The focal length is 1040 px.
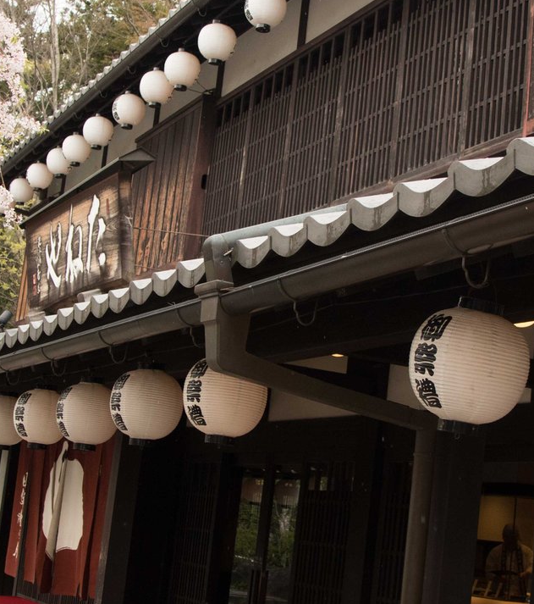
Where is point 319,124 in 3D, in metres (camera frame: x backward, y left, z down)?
(-9.90, -0.50, -1.70)

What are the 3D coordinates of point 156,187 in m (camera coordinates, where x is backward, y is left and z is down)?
(-13.20, 1.40, -1.45)

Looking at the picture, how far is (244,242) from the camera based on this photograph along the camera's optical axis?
525cm

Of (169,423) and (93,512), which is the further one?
(93,512)

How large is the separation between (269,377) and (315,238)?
0.98m

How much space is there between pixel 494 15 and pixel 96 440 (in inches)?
196

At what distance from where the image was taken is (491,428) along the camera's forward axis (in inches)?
301

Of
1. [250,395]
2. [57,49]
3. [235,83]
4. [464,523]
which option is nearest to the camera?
[464,523]

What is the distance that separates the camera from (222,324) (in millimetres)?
5266

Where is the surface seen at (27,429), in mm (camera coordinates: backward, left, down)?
(-10471, 2372, 1256)

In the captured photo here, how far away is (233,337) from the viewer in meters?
5.29

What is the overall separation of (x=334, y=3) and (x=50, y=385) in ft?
15.9

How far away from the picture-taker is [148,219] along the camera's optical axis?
43.6ft

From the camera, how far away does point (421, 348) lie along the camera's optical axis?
185 inches

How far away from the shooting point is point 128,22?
32.0 meters

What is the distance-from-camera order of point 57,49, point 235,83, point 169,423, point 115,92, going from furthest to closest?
point 57,49
point 115,92
point 235,83
point 169,423

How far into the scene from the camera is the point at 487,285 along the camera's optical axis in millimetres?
4826

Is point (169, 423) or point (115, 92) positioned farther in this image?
point (115, 92)

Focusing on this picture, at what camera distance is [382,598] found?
357 inches

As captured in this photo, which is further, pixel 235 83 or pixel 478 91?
pixel 235 83

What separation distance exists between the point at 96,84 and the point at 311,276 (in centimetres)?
981

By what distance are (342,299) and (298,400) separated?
492cm

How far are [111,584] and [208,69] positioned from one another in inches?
251
